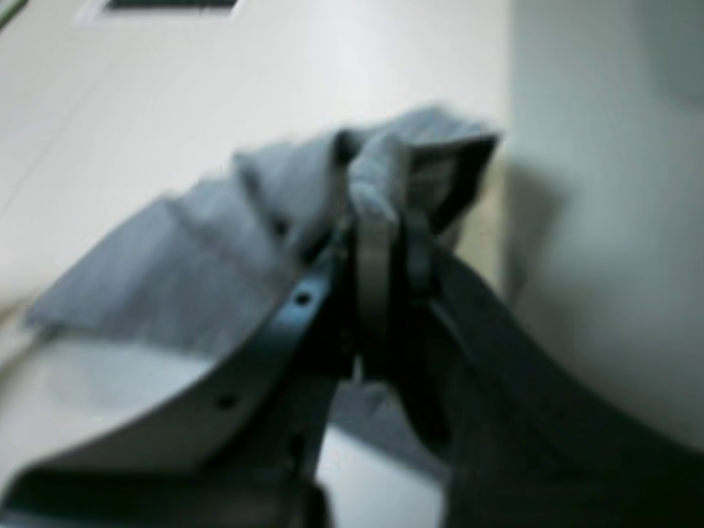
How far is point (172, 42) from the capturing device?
44.6 cm

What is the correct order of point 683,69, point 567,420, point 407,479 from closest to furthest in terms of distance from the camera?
1. point 567,420
2. point 407,479
3. point 683,69

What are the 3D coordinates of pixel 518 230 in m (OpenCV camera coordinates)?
(0.115, -0.023, 0.269)

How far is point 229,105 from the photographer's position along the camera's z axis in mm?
382

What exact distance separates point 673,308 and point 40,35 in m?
0.69

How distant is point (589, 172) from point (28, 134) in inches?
19.88

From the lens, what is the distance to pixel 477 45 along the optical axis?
14.41 inches

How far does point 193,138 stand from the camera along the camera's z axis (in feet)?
1.21

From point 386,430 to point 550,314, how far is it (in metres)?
0.12

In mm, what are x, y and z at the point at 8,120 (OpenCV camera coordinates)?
(-342, -143, 429)

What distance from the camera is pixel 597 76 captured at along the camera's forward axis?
0.32 meters

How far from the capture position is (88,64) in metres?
0.45

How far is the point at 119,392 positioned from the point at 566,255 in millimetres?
301

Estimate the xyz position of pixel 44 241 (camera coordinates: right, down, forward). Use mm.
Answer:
(-244, -18, 342)

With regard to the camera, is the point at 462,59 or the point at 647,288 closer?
the point at 647,288

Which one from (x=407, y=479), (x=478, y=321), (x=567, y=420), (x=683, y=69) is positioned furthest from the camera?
(x=683, y=69)

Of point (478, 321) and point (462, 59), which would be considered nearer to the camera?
point (478, 321)

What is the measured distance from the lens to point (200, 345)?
0.770 ft

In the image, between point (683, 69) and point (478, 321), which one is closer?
point (478, 321)

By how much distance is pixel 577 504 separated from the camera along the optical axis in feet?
0.12

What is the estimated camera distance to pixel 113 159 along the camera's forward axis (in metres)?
0.37

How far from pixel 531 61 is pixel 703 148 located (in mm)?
155

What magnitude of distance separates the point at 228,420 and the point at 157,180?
34.3 centimetres
